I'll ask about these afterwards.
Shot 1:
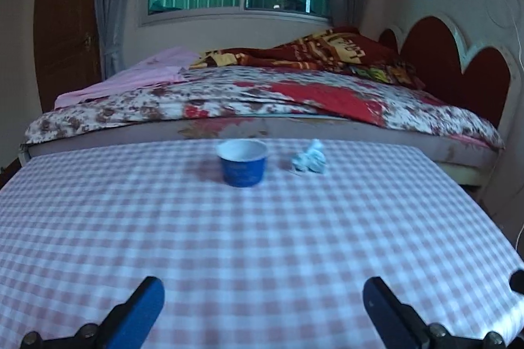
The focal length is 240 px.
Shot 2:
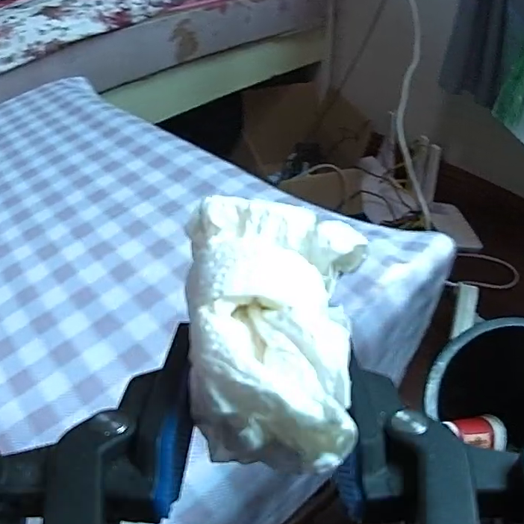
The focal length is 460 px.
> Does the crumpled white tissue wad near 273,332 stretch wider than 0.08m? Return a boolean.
False
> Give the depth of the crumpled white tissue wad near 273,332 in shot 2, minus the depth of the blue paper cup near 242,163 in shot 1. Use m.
-0.245m
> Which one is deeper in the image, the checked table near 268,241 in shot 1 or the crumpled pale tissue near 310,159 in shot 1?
The crumpled pale tissue
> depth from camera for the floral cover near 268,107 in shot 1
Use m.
Approximately 0.552m
